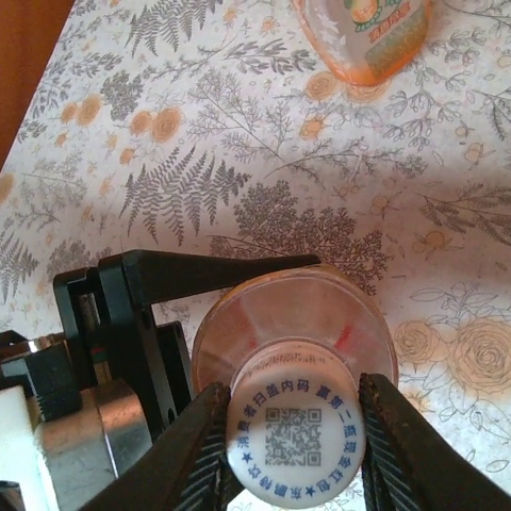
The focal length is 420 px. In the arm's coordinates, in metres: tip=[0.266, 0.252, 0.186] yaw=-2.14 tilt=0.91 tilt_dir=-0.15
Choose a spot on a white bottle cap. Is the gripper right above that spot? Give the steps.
White bottle cap: pixel (294, 437)
Going straight down, the gripper lands at: (293, 398)
Error right in the image ≈ 0.005 m
Error up in the image ≈ -0.008 m
Image right, in the arm's axes = (cos(yaw), sin(yaw)) = (cos(-2.14), sin(-2.14)) = (-0.539, -0.842)
Image up, in the arm's axes = (-sin(yaw), cos(yaw)) = (0.842, -0.539)
Move = error right × image right + error up × image up = 0.005 × (-0.539, -0.842) + (-0.008) × (0.842, -0.539) = (-0.009, 0.000) m
Goal = tip + move = (0.266, 0.252) + (-0.009, 0.000) = (0.257, 0.252) m
Length of the move = √((-0.009)² + 0.000²) = 0.009 m
Lined up (within 0.02 m)? 0.009 < 0.02, so yes
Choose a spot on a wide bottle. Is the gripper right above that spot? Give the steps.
Wide bottle: pixel (363, 32)
Going straight down, the gripper lands at: (293, 398)
Error right in the image ≈ -0.001 m
Error up in the image ≈ 0.218 m
Image right, in the arm's axes = (cos(yaw), sin(yaw)) = (cos(-2.14), sin(-2.14)) = (-0.539, -0.842)
Image up, in the arm's axes = (-sin(yaw), cos(yaw)) = (0.842, -0.539)
Move = error right × image right + error up × image up = -0.001 × (-0.539, -0.842) + 0.218 × (0.842, -0.539) = (0.184, -0.117) m
Goal = tip + move = (0.266, 0.252) + (0.184, -0.117) = (0.450, 0.135) m
Length of the move = √(0.184² + (-0.117)²) = 0.218 m
Lined up (within 0.02 m)? 0.218 ≥ 0.02, so no
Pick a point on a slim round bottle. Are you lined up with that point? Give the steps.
Slim round bottle: pixel (294, 320)
Going straight down, the gripper lands at: (293, 398)
Error right in the image ≈ -0.011 m
Error up in the image ≈ 0.023 m
Image right, in the arm's axes = (cos(yaw), sin(yaw)) = (cos(-2.14), sin(-2.14)) = (-0.539, -0.842)
Image up, in the arm's axes = (-sin(yaw), cos(yaw)) = (0.842, -0.539)
Move = error right × image right + error up × image up = -0.011 × (-0.539, -0.842) + 0.023 × (0.842, -0.539) = (0.025, -0.003) m
Goal = tip + move = (0.266, 0.252) + (0.025, -0.003) = (0.291, 0.249) m
Length of the move = √(0.025² + (-0.003)²) = 0.025 m
Lined up (within 0.02 m)? 0.025 ≥ 0.02, so no
